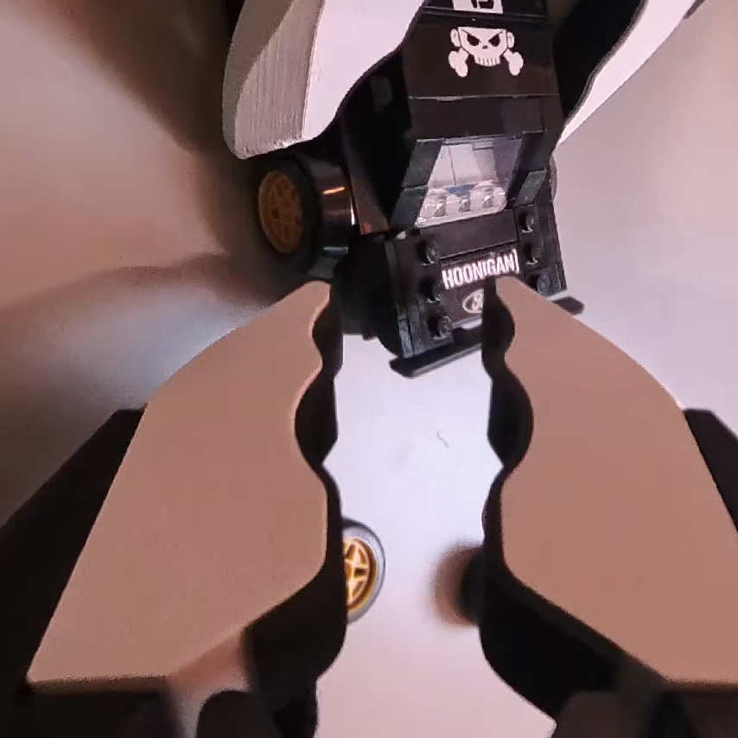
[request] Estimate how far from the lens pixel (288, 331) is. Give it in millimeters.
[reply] 112 mm
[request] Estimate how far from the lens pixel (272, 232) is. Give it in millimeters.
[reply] 155 mm
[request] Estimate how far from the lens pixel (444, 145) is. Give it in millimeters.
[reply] 143 mm
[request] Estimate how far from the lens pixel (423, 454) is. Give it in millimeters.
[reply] 191 mm
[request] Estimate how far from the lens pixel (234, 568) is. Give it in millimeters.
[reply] 75 mm
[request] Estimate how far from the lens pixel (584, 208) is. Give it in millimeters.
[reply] 227 mm
